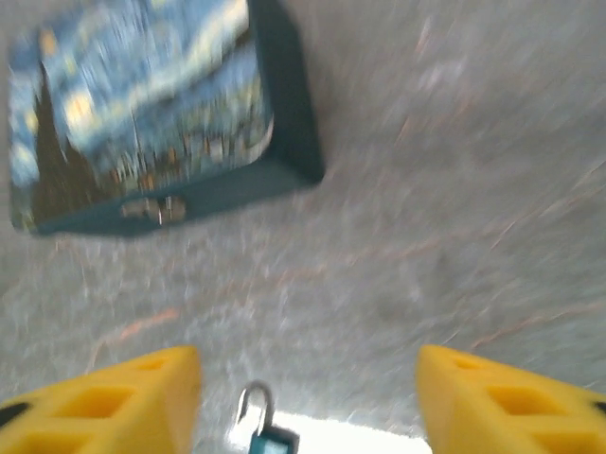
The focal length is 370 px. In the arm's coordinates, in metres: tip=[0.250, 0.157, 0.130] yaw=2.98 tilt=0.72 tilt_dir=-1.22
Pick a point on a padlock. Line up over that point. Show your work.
Padlock: at (270, 439)
Where the gripper would land: (393, 319)
Offset right in the image ~ -0.073 m
Offset up in the image ~ -0.071 m
Image right, in the arm's axes = (cos(yaw), sin(yaw)) = (cos(2.98), sin(2.98)) = (-0.987, 0.161)
Image up, in the arm's axes = (-sin(yaw), cos(yaw)) = (-0.161, -0.987)
Move = offset right * image right + offset up * image up = -0.073 * (-0.987, 0.161) + (-0.071) * (-0.161, -0.987) = (0.083, 0.058) m
Goal = tip + move = (0.250, 0.157) + (0.083, 0.058) = (0.333, 0.215) m
Length of the move = sqrt(0.083**2 + 0.058**2) = 0.101 m
Lined up to begin with (within 0.02 m)? 0.101 >= 0.02, so no
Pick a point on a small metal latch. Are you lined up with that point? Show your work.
Small metal latch: at (169, 210)
Where the gripper would land: (393, 319)
Offset right in the image ~ -0.111 m
Offset up in the image ~ 0.059 m
Image right, in the arm's axes = (cos(yaw), sin(yaw)) = (cos(2.98), sin(2.98)) = (-0.987, 0.161)
Image up, in the arm's axes = (-sin(yaw), cos(yaw)) = (-0.161, -0.987)
Move = offset right * image right + offset up * image up = -0.111 * (-0.987, 0.161) + 0.059 * (-0.161, -0.987) = (0.100, -0.076) m
Goal = tip + move = (0.250, 0.157) + (0.100, -0.076) = (0.350, 0.081) m
Length of the move = sqrt(0.100**2 + (-0.076)**2) = 0.126 m
Lined up (within 0.02 m)? 0.126 >= 0.02, so no
